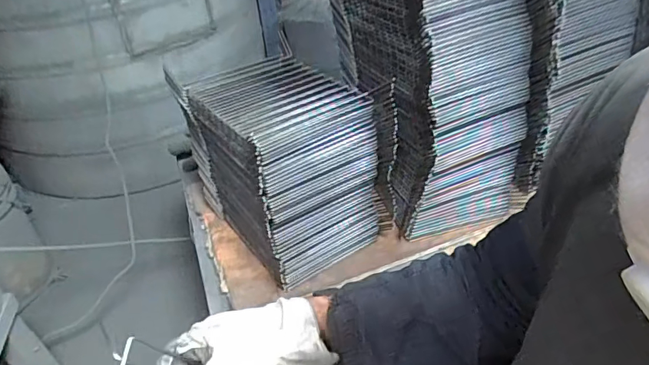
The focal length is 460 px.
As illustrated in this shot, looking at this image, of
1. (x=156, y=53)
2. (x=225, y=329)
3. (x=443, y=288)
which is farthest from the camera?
(x=156, y=53)

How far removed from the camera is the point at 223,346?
1.353 feet

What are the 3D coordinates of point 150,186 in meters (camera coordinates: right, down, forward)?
(-0.633, 0.014, 1.681)

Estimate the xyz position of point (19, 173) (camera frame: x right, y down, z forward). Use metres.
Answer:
(-1.117, -0.031, 1.691)

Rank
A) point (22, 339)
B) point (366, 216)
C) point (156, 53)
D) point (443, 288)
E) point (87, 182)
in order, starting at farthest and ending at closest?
1. point (87, 182)
2. point (156, 53)
3. point (22, 339)
4. point (366, 216)
5. point (443, 288)

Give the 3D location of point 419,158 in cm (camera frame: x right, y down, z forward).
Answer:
(15.1, -3.9, 73.9)

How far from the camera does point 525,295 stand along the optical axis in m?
0.454

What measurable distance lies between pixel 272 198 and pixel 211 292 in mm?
237

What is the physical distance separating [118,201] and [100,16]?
0.659 metres

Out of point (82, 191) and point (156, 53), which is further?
point (82, 191)

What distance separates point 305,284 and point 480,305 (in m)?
0.321

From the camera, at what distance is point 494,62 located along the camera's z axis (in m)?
0.698

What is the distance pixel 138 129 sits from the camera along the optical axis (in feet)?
5.177

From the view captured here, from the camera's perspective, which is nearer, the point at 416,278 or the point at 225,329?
the point at 225,329

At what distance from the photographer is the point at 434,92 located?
662mm

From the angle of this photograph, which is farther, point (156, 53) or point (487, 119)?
point (156, 53)

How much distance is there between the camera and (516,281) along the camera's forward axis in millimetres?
457

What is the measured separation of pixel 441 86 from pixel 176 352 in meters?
0.491

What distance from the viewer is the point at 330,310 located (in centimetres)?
46.2

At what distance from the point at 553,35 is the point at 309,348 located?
0.585 metres

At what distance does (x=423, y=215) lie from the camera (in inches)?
30.09

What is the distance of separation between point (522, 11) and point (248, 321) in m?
0.596

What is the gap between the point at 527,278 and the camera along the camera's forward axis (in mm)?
455
